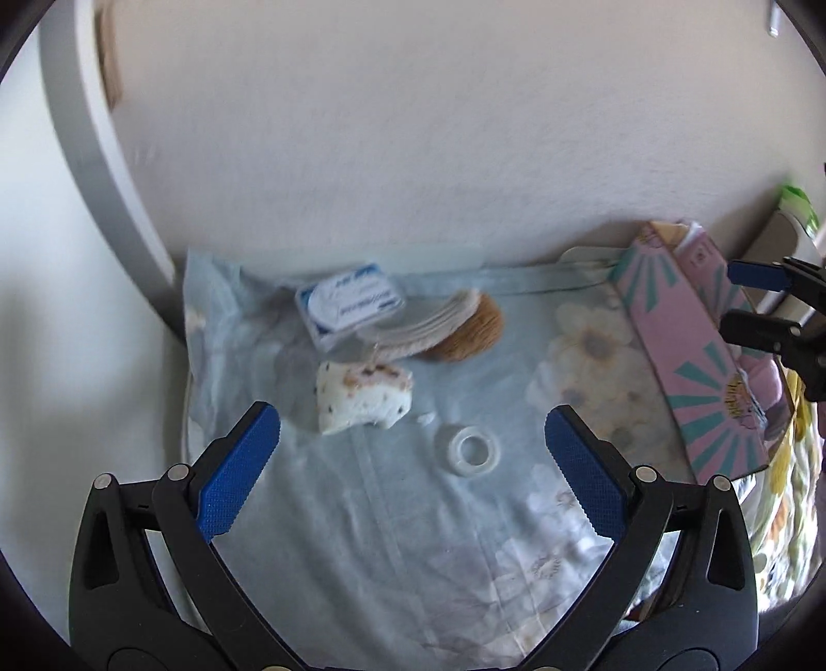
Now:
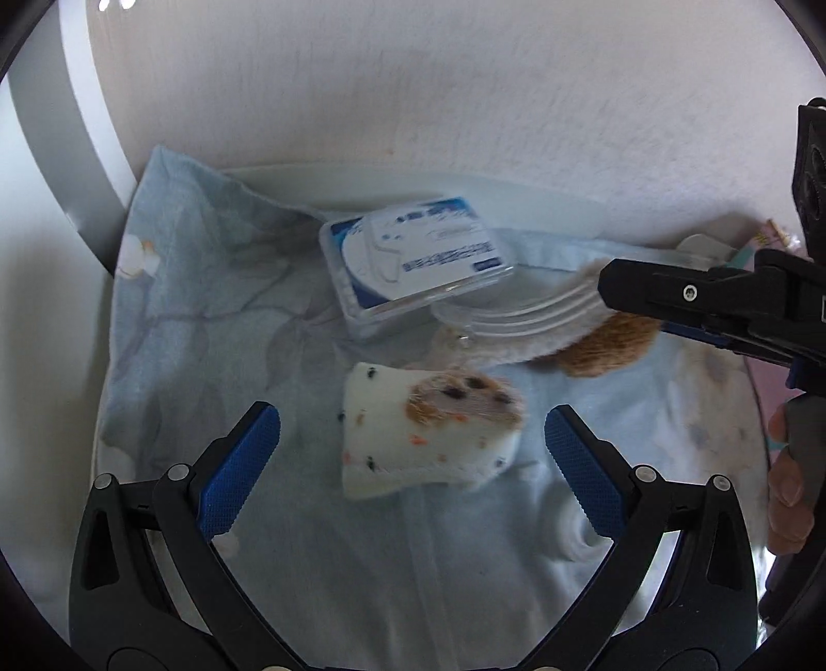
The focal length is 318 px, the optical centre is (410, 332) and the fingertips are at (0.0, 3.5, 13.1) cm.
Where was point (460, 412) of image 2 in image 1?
[371, 382]
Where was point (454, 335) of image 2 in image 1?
[371, 345]
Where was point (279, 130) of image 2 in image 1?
[263, 235]
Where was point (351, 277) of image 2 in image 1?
[314, 320]
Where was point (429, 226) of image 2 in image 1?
[354, 286]
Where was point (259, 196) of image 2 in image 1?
[255, 275]
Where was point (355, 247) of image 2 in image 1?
[315, 303]
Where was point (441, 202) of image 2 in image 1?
[363, 269]
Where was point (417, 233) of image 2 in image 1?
[348, 290]
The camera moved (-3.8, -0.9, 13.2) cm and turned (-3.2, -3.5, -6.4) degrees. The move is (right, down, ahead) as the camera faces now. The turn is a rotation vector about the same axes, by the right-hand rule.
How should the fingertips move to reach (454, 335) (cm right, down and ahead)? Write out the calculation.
Same point in image 1: (371, 345)
Lens distortion: small
Corrected for the turn = (371, 345) rotated by (3.2, 3.5, 6.4) degrees = (390, 324)
Disparity in x = 390 − 454 = -64 px
Pixels from centre = 390 − 410 = -20 px
Depth = (focal length × move right − pixels from centre × move ahead) ÷ disparity = (318 × (-3.8) − (-20) × 13.2) ÷ (-64) = (-1208.4 − (-264)) ÷ (-64) = -944.4 ÷ (-64) = 14.8 cm
Right of the camera = (x − centre x) × depth ÷ focal length = (454 − 410) × 14.8 ÷ 318 = 2.0 cm
Down from the camera = (y − centre y) × depth ÷ focal length = (335 − 332) × 14.8 ÷ 318 = 0.1 cm
Offset = (right, down, depth) − fingertips = (2.0, 0.1, 14.8) − (0.0, 3.5, 13.1) = (2.0, -3.4, 1.7) cm
Between the fingers? no
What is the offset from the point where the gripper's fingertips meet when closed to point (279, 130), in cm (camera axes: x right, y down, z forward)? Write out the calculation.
Same point in image 1: (263, 235)
Lens distortion: too large to triangulate
Estimated depth ≈ 14.3 cm
Right of the camera ≈ -7.4 cm
Down from the camera ≈ -11.5 cm
Offset = (right, down, depth) − fingertips = (-7.4, -11.5, 14.3) − (0.0, 3.5, 13.1) = (-7.4, -15.0, 1.2) cm
Between the fingers? no
